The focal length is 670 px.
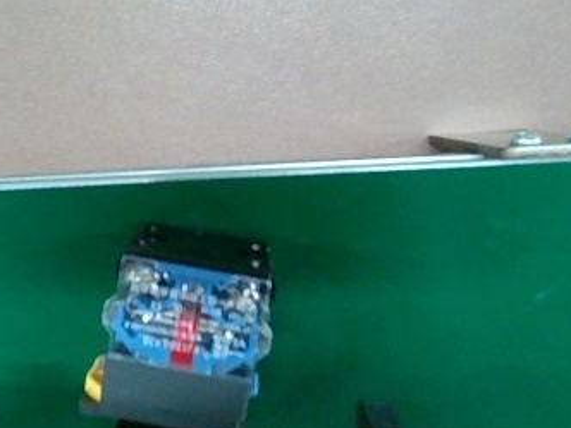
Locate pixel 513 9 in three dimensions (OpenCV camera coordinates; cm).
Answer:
(7.6, -6.9, 22.7)

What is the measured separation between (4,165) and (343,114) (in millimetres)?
124

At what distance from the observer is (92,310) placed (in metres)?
0.173

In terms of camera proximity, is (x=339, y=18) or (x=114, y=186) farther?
(x=339, y=18)

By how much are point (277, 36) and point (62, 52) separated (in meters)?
0.076

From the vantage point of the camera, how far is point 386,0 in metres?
0.226

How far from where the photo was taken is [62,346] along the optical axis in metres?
0.174

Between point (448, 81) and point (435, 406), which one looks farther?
point (448, 81)

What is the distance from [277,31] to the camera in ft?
0.745

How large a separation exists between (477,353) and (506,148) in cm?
5.3

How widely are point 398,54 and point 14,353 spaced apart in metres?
0.154

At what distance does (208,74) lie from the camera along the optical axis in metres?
0.229

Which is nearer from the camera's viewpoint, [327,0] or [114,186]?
[114,186]

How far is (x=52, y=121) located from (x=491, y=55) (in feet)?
0.507

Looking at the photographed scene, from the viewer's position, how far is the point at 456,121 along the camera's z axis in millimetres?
234

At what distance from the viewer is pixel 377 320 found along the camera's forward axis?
0.175 m

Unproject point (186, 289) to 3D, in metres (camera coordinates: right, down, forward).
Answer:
(-0.022, 0.017, 0.146)

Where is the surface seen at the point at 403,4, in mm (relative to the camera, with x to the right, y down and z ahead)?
(39, -71, 226)

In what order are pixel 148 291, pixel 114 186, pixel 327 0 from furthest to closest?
pixel 327 0, pixel 114 186, pixel 148 291

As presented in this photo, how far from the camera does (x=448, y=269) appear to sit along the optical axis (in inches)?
6.81

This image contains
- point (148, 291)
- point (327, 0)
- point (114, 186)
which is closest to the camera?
point (148, 291)

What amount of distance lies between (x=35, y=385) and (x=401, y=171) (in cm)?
11.2

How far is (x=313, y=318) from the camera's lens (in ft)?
0.572
